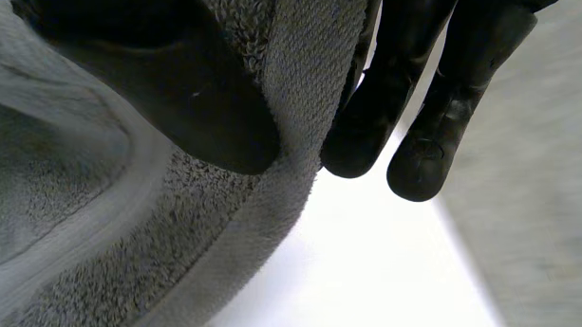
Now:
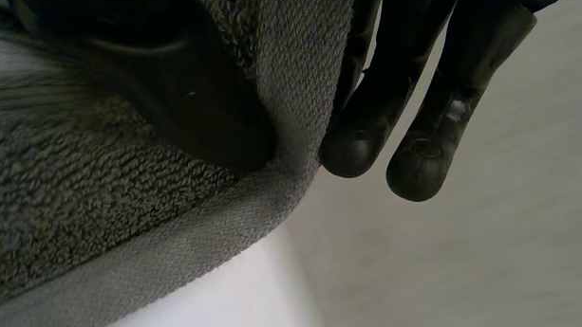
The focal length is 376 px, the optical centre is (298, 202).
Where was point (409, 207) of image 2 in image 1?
out of view
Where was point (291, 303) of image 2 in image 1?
[504, 305]
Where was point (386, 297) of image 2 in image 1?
out of view
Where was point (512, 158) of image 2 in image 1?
out of view
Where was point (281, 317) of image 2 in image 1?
[494, 318]
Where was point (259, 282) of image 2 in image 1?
[470, 283]
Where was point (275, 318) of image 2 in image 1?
[489, 319]
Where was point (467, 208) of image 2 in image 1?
out of view
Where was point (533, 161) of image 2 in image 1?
out of view
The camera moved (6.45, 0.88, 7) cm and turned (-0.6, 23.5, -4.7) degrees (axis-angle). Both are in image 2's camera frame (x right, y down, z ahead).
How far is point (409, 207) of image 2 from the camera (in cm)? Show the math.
In image 1: out of view, so can't triangulate
Estimated depth ≈ 53.8 cm
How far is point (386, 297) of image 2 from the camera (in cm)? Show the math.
In image 1: out of view, so can't triangulate
Estimated depth ≈ 56.4 cm
